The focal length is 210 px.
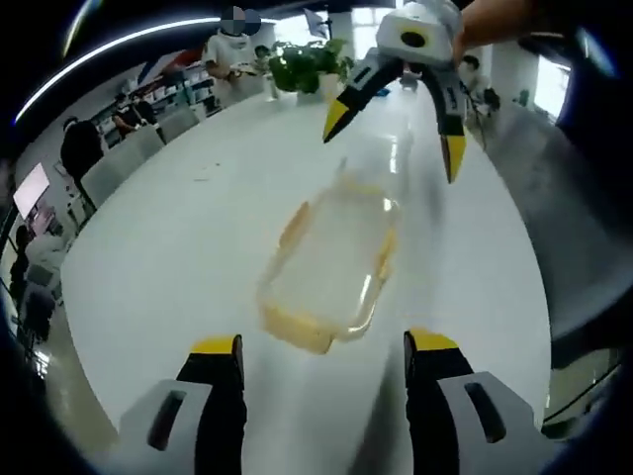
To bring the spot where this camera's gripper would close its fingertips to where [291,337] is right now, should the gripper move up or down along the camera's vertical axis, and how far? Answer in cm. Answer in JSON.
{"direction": "down", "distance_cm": 3.4}

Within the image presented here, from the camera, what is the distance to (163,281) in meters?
0.21

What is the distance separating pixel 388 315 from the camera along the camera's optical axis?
0.547 feet

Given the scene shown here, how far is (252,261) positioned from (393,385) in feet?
0.60

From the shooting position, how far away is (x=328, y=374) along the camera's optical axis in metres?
0.14

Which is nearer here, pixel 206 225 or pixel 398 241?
pixel 398 241

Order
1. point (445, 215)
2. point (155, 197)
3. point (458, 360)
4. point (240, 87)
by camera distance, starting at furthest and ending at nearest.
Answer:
point (240, 87), point (155, 197), point (445, 215), point (458, 360)

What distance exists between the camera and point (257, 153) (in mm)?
403

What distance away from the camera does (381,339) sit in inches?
6.02

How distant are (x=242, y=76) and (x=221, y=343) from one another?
1.53 meters

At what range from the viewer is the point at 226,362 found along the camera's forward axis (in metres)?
0.07

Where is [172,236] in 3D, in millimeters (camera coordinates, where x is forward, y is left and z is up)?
(263, 233, 2)

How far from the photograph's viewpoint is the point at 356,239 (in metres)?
0.22

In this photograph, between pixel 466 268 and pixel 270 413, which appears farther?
pixel 466 268

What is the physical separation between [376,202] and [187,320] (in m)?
0.26

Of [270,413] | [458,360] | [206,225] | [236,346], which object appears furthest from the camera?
[206,225]

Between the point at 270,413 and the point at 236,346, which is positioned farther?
the point at 270,413

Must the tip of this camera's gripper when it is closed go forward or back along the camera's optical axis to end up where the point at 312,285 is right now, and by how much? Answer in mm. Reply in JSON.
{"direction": "forward", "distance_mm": 69}

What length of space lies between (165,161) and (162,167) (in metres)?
0.06

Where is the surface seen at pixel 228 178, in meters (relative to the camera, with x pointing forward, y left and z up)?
(0.349, 0.174, 0.109)

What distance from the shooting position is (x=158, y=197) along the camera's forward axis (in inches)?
14.13

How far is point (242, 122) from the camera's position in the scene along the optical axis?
0.63 metres

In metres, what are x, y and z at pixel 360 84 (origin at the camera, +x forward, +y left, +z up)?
(0.178, -0.040, 0.163)

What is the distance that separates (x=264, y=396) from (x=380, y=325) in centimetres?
11.4

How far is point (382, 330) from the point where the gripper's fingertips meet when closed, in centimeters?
6.8

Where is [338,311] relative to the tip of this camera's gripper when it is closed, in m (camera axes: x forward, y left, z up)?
(0.049, -0.016, -0.013)

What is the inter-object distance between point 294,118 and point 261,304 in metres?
0.56
